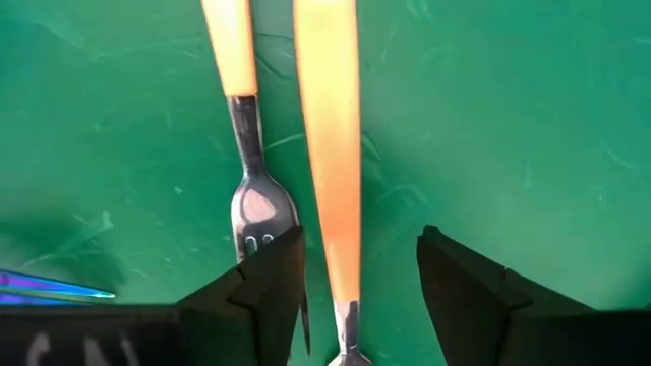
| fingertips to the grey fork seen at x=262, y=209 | 4.2 centimetres. |
